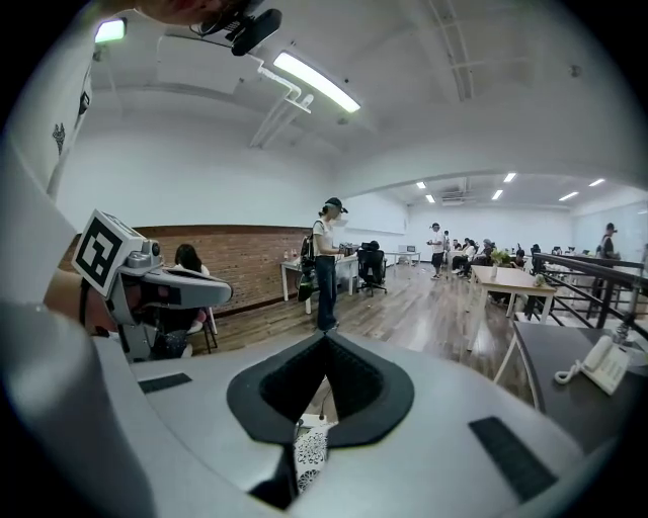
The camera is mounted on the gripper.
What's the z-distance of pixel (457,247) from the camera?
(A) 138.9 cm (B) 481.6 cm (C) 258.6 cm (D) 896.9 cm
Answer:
B
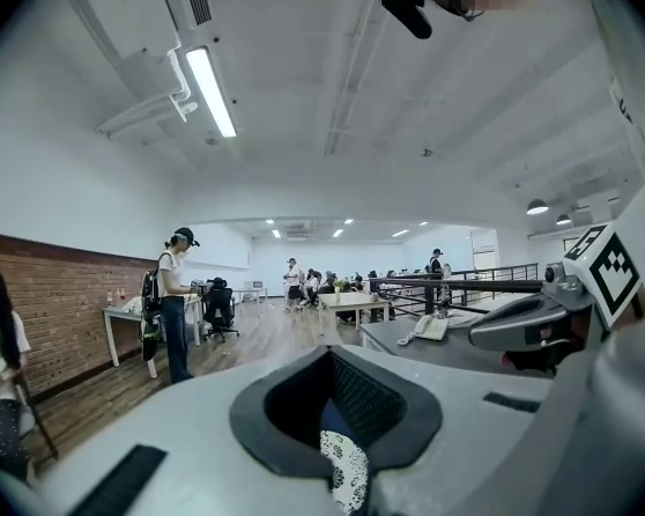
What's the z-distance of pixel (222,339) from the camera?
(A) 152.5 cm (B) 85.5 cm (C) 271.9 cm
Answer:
C
